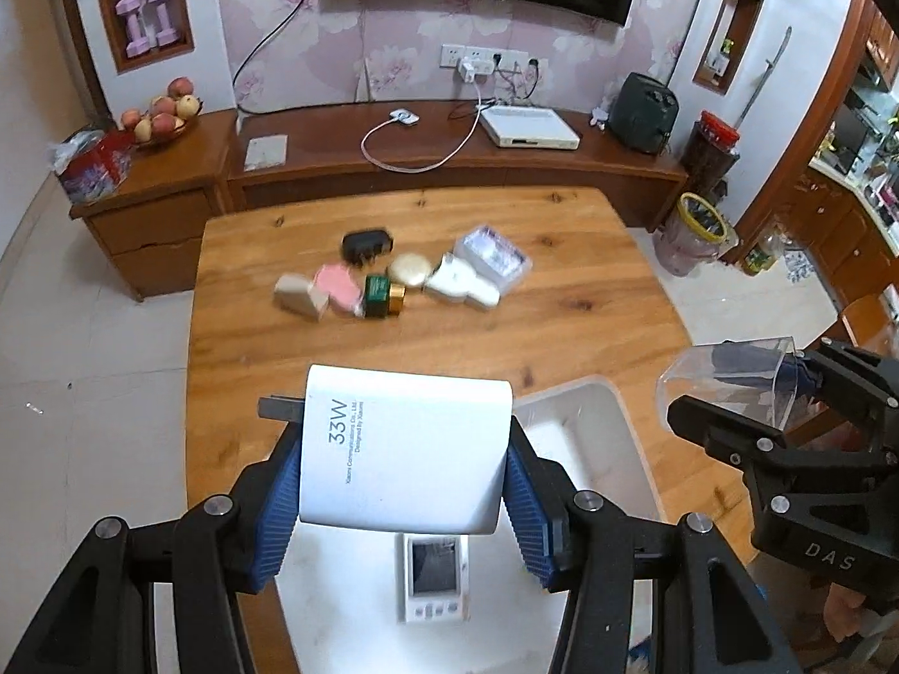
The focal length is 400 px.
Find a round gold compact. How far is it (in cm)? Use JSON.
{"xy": [410, 270], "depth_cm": 45.1}
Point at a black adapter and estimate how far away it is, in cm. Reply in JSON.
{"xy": [366, 246], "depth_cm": 45.9}
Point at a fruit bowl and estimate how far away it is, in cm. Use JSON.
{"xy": [161, 115], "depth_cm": 82.5}
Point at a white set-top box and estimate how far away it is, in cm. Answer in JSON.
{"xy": [529, 126], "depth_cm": 115.0}
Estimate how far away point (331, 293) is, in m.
0.429
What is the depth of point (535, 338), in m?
0.431
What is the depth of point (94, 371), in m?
1.018
